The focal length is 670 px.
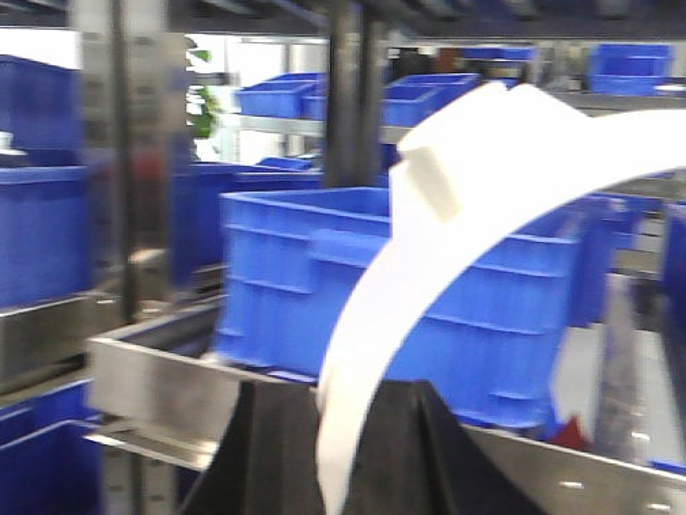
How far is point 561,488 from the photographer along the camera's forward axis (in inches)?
21.12

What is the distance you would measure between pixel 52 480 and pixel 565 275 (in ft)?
3.333

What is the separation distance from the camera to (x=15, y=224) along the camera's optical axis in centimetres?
73.9

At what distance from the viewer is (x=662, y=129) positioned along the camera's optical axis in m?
0.101

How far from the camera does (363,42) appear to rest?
108.1 centimetres

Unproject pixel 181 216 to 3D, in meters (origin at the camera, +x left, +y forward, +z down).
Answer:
(0.176, 0.734, -0.044)

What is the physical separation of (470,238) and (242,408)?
0.149ft

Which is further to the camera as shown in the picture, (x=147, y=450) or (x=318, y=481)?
(x=147, y=450)

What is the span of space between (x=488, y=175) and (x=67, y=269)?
0.777 metres

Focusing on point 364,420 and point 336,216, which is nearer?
point 364,420

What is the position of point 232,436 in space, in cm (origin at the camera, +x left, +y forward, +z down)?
(1.6, 10.1, 2.7)

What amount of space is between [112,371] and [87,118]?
0.263 metres

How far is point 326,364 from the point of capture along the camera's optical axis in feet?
0.359

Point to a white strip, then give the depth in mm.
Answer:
[375,313], 107 mm

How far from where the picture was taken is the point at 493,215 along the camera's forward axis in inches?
3.98

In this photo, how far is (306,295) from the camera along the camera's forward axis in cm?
64.5

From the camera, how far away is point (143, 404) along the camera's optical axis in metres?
0.671

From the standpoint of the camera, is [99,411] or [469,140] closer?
[469,140]
